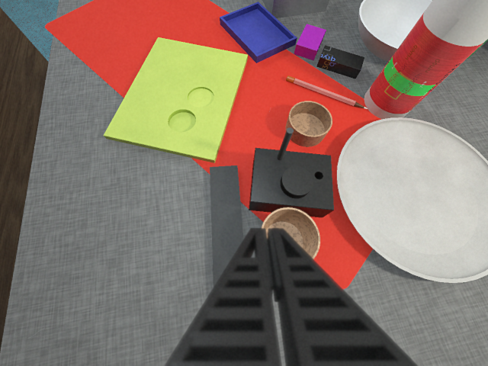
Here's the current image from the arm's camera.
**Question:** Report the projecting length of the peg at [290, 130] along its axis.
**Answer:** ~5.3 cm

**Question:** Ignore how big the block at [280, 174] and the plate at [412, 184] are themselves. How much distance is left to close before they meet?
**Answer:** ~1.3 cm

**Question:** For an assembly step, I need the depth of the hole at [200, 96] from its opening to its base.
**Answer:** ~0.3 cm

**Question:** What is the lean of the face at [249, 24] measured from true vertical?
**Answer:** ~90 deg

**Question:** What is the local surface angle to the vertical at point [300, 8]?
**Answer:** ~0 deg

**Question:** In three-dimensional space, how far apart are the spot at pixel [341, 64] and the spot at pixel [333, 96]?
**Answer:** ~5.7 cm

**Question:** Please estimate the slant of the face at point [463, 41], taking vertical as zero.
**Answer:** ~0 deg

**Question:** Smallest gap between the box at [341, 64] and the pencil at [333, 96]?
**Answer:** ~4.6 cm

